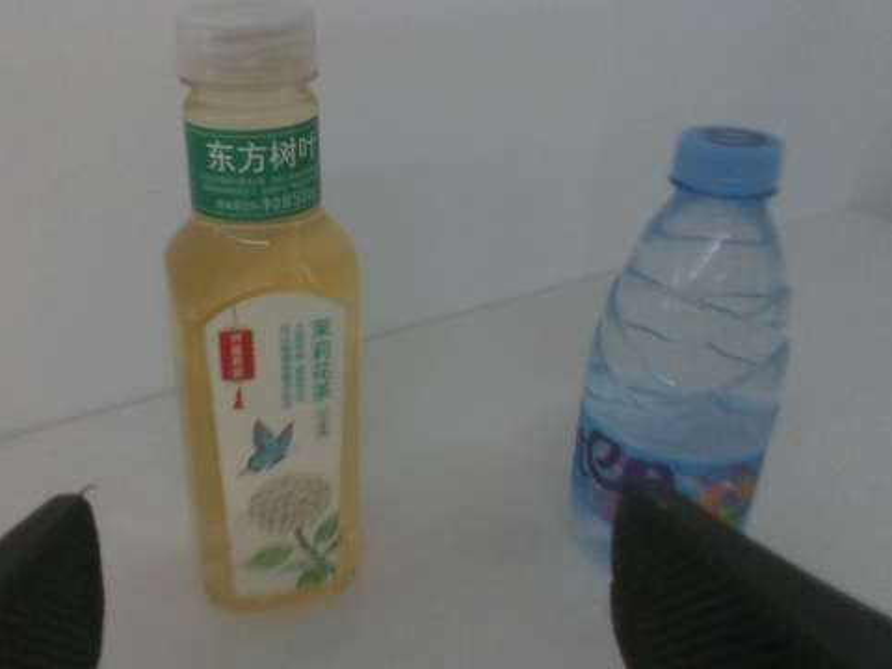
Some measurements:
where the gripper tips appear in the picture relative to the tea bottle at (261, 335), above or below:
below
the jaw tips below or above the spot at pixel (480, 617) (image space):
above
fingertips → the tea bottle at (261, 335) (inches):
5
